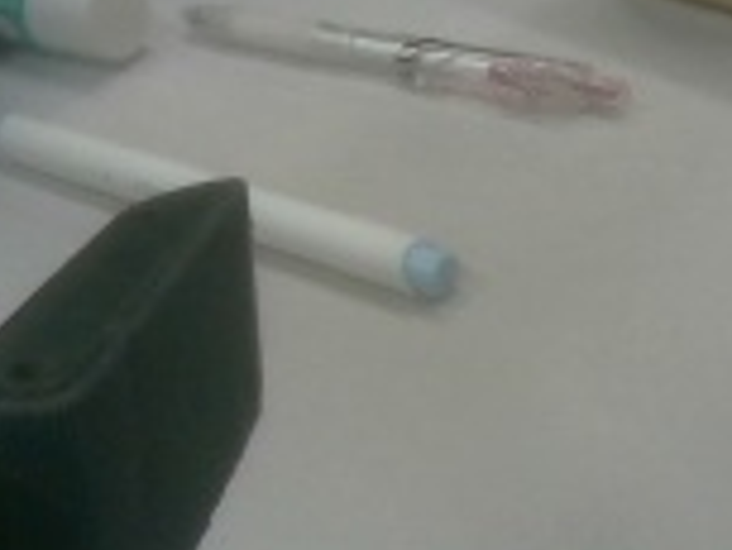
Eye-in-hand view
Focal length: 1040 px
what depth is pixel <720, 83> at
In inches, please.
About 10.3 inches.
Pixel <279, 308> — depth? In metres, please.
Depth: 0.233 metres.
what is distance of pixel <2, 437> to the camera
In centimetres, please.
6.9 centimetres from the camera.
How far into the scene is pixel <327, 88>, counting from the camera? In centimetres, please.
Depth: 29.4 centimetres.
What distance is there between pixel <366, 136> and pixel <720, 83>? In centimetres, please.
That's roughly 9.4 centimetres.
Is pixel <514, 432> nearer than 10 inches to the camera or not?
yes
